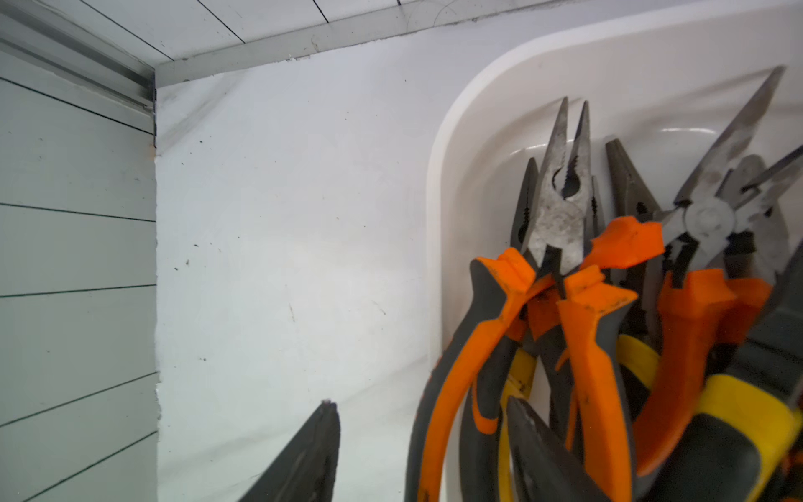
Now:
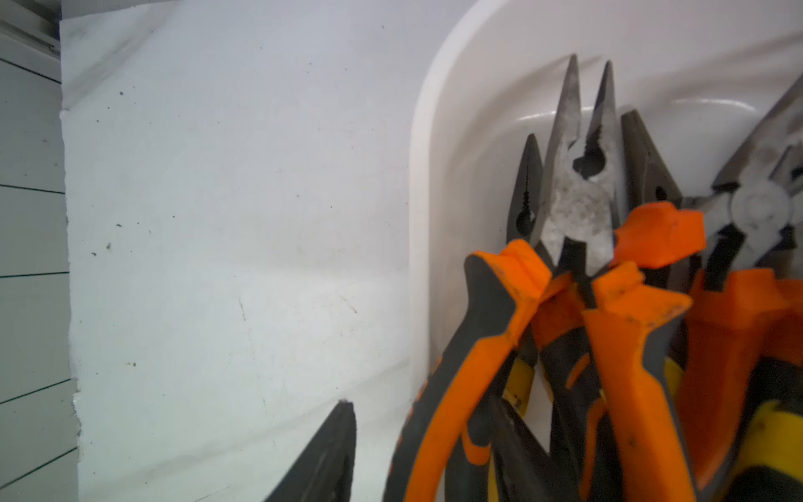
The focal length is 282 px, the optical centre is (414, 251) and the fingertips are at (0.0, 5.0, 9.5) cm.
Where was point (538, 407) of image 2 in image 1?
[539, 391]
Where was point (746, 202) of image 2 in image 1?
[697, 215]
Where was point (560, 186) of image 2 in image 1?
[544, 205]
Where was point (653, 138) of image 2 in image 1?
[633, 162]
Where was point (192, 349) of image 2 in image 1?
[251, 346]
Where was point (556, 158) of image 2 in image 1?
[543, 182]
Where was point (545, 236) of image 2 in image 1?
[531, 245]
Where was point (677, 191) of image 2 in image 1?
[656, 206]
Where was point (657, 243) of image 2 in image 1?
[623, 248]
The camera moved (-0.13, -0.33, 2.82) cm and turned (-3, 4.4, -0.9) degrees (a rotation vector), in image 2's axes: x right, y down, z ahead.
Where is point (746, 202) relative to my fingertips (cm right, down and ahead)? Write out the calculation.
In image 1: (697, 215)
Lens distortion: small
Corrected for the turn = (697, 215) rotated by (3, -4.4, 0.9) degrees = (659, 207)
Parallax in x = 659 - 746 = -87 px
Pixels from centre = 659 - 414 = 245 px
Depth = (focal length * move right - pixels from centre * move ahead) / parallax = (282 * (-0.13) - 245 * 2.82) / (-87) = (-36.66 - 690.9) / (-87) = -727.56 / (-87) = 8.4 cm
Right of the camera = (x - centre x) * depth / focal length = (746 - 414) * 8.4 / 282 = 9.9 cm
Down from the camera = (y - centre y) * depth / focal length = (202 - 251) * 8.4 / 282 = -1.5 cm
Offset = (right, down, depth) - fingertips = (9.9, -1.5, 8.4) - (0.0, 5.0, 9.5) = (9.9, -6.5, -1.1) cm
Would the fingertips close on that exact spot? no
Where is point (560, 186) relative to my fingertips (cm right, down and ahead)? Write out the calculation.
In image 1: (544, 205)
Lens distortion: small
Corrected for the turn = (544, 205) rotated by (3, -4.4, 0.9) degrees = (520, 193)
Parallax in x = 520 - 560 = -40 px
Pixels from centre = 520 - 414 = 106 px
Depth = (focal length * move right - pixels from centre * move ahead) / parallax = (282 * (-0.13) - 106 * 2.82) / (-40) = (-36.66 - 298.92) / (-40) = -335.58 / (-40) = 8.4 cm
Right of the camera = (x - centre x) * depth / focal length = (560 - 414) * 8.4 / 282 = 4.3 cm
Down from the camera = (y - centre y) * depth / focal length = (186 - 251) * 8.4 / 282 = -1.9 cm
Offset = (right, down, depth) - fingertips = (4.3, -1.9, 8.4) - (0.0, 5.0, 9.5) = (4.3, -6.9, -1.1) cm
Would the fingertips close on that exact spot? no
